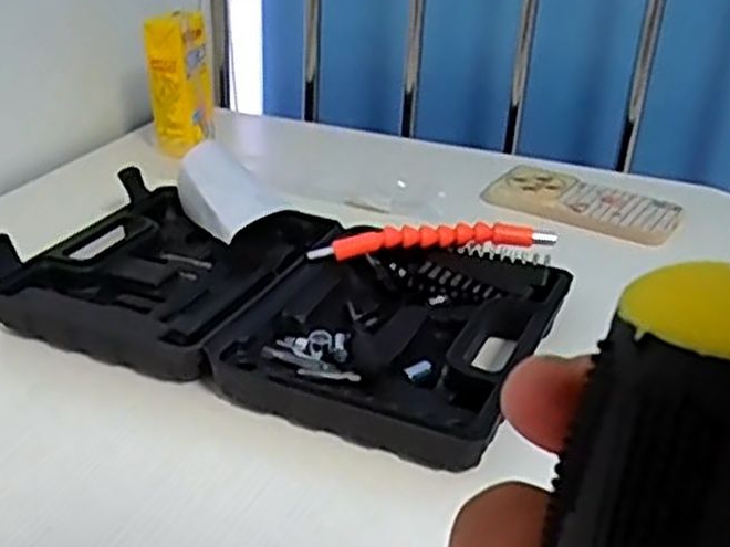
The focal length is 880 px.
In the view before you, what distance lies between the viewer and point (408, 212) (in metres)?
0.768

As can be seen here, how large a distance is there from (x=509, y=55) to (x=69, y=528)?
2.481ft

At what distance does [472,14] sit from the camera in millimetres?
991

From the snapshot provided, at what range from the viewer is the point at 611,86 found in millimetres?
997

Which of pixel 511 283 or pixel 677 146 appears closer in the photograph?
pixel 511 283

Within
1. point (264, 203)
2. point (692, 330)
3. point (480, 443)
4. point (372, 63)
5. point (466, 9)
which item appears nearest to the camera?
point (692, 330)

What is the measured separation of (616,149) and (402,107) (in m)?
0.252

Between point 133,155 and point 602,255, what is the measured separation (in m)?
0.472

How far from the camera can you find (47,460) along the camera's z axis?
45.5 centimetres

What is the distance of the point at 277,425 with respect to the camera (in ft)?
1.630

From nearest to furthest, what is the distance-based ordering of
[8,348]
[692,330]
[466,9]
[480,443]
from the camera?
[692,330] → [480,443] → [8,348] → [466,9]

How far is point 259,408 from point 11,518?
0.145 metres

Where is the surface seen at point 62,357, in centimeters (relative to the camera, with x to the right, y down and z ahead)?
(-19.1, 5.3, 54.6)

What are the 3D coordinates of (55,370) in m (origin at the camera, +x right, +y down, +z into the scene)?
(-0.192, 0.060, 0.534)

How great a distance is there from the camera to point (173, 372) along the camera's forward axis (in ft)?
1.676

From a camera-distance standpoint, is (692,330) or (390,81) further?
(390,81)

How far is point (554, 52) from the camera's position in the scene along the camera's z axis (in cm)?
98.3

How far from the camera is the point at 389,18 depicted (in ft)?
3.530

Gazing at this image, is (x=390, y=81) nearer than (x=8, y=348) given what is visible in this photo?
No

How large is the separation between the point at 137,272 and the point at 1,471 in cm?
19.1

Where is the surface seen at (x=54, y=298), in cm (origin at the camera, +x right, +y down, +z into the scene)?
(-19.5, 1.6, 54.4)

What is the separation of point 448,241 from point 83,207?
425mm

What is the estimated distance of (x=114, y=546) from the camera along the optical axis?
401mm
